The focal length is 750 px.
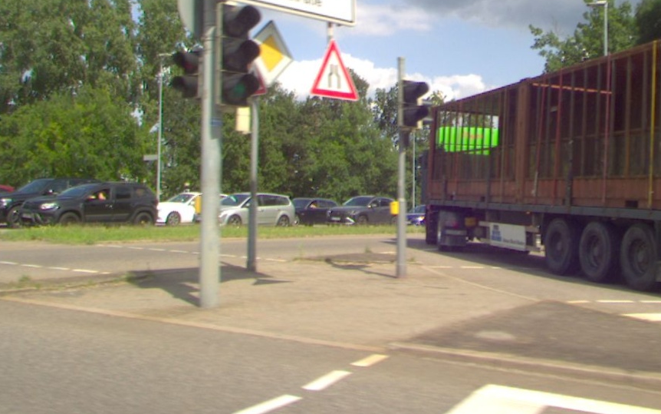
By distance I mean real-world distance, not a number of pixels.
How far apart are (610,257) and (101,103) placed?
228 feet

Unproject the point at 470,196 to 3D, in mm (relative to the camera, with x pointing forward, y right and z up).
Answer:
(18446, 3494, 251)

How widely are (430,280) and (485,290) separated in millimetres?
1490

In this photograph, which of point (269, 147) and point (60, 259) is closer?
point (60, 259)

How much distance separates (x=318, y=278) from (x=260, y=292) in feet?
6.87

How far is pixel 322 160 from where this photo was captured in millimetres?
79295

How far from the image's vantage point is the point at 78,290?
1033cm

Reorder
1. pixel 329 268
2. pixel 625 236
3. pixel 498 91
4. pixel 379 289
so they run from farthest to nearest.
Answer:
1. pixel 498 91
2. pixel 329 268
3. pixel 625 236
4. pixel 379 289

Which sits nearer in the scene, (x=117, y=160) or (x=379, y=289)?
(x=379, y=289)

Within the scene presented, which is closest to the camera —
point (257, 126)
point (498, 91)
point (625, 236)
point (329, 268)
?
point (625, 236)

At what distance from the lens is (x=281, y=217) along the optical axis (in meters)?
30.9

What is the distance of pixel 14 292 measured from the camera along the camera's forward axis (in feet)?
32.2

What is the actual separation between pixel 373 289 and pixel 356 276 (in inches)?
78.3

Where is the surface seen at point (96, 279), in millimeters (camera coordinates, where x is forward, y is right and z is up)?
(10952, -3172, -941)

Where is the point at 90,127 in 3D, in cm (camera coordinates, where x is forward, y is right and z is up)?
(7255, -2187, 722)

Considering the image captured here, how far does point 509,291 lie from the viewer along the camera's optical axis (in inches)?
431

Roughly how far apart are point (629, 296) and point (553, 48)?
26.6 meters

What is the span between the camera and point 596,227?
41.7 ft

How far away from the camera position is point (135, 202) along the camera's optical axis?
25984mm

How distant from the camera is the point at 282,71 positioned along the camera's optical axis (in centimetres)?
946

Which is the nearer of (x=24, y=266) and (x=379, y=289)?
(x=379, y=289)

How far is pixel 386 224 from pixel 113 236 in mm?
16842

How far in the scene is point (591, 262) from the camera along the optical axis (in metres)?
12.9
